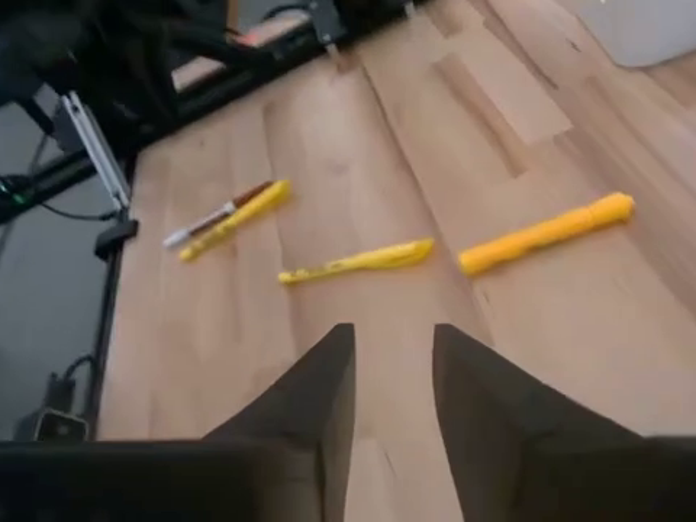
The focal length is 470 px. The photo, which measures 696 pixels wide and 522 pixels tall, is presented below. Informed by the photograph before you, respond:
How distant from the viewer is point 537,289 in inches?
12.37

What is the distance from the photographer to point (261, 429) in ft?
0.194

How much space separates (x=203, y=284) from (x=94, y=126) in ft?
0.998

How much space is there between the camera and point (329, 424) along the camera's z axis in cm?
6.1

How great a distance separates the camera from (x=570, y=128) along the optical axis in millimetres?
381

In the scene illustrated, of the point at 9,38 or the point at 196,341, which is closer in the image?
the point at 196,341

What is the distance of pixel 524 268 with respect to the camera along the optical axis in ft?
1.071

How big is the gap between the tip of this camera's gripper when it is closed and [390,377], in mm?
220

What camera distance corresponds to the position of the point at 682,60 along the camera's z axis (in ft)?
1.233

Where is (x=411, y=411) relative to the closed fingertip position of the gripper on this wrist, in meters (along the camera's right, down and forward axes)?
(0.029, 0.078, 0.192)

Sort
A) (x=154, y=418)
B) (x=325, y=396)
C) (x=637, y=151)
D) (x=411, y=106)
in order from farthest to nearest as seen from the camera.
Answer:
(x=411, y=106) → (x=154, y=418) → (x=637, y=151) → (x=325, y=396)

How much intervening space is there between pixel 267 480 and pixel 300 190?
44.7cm

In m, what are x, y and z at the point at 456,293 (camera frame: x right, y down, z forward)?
(0.078, 0.023, 0.336)

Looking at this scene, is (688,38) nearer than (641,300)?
No

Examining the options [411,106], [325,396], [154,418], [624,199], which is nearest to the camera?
[325,396]

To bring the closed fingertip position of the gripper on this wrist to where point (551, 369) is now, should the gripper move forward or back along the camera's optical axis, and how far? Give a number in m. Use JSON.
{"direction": "forward", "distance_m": 0.173}

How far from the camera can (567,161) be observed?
0.364m

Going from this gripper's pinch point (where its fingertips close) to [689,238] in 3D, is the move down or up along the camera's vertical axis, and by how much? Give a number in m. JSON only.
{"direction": "up", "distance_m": 0.033}

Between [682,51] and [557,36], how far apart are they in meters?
0.114

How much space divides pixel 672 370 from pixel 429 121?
297mm

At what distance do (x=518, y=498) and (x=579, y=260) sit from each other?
0.284 m

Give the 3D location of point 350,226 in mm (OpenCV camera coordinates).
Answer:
(2, -30, 416)

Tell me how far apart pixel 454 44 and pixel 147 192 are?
1.329ft

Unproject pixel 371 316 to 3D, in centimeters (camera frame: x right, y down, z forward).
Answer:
(1.8, 4.2, 35.4)

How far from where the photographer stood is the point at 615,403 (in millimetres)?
258

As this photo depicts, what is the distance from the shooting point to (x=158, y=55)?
0.383 m

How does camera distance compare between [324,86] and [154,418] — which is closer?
[154,418]
